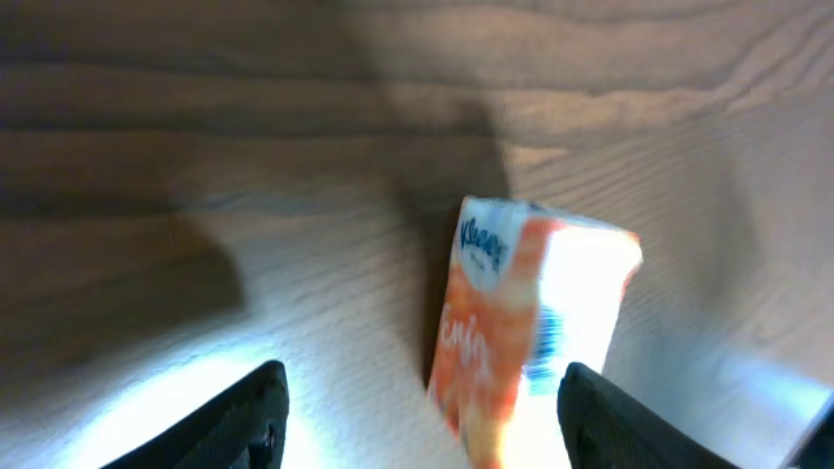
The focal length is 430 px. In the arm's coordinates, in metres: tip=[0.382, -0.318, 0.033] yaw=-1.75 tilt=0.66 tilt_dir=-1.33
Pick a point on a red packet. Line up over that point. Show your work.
Red packet: at (542, 265)
Going straight down, the gripper lands at: (341, 325)
Offset right in the picture ≈ 0.028 m
Offset up in the picture ≈ 0.025 m
Picture right, in the arm's axes = (cos(yaw), sin(yaw)) = (cos(-1.75), sin(-1.75)) = (-0.178, -0.984)
Picture up, in the arm's axes = (-sin(yaw), cos(yaw)) = (0.984, -0.178)
Move = offset right × picture right + offset up × picture up = 0.028 × (-0.178, -0.984) + 0.025 × (0.984, -0.178) = (0.020, -0.032) m
Target = tip + move = (0.382, -0.318) + (0.020, -0.032) = (0.402, -0.350) m
Length of the move = √(0.020² + (-0.032)²) = 0.038 m
Lined up already (within 0.02 m)? 0.038 ≥ 0.02, so no
